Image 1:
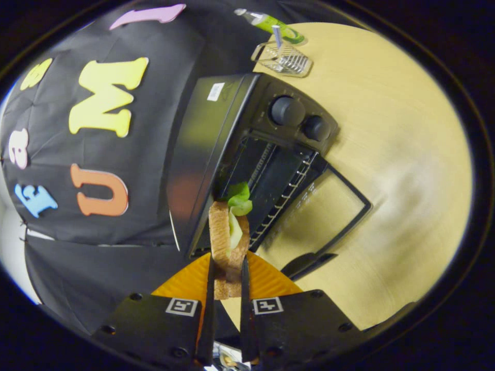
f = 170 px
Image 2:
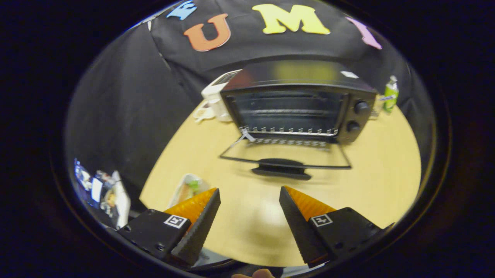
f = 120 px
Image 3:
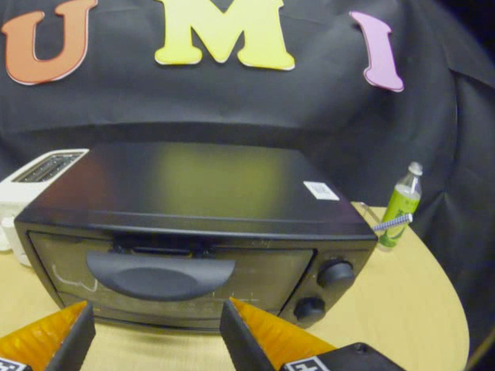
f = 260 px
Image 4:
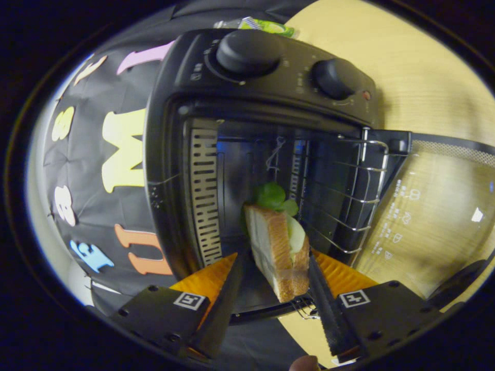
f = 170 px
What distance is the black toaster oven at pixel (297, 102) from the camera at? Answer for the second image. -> It's about 0.352m away.
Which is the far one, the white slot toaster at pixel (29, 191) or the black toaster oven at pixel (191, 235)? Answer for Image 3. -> That would be the white slot toaster.
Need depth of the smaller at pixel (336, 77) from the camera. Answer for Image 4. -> Close to 0.077m.
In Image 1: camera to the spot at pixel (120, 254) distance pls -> About 0.706m.
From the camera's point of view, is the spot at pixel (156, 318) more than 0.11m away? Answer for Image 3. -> yes
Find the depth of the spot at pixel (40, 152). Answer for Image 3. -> 0.567m.
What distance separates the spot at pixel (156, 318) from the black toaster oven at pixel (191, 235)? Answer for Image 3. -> Close to 0.144m.
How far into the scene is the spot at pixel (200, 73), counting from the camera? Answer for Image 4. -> About 0.071m from the camera.
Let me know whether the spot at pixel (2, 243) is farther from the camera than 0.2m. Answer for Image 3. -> yes
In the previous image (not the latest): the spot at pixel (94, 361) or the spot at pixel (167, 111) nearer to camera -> I'd say the spot at pixel (94, 361).
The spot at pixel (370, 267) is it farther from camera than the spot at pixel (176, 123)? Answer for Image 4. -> yes
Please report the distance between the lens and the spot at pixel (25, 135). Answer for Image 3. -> It's about 0.534m away.
